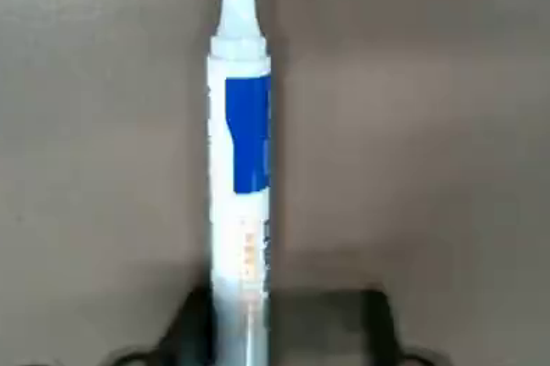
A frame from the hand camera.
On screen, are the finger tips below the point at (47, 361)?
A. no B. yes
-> A
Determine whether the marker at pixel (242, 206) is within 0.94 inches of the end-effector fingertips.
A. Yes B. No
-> B
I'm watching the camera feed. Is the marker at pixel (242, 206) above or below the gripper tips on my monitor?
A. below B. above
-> B
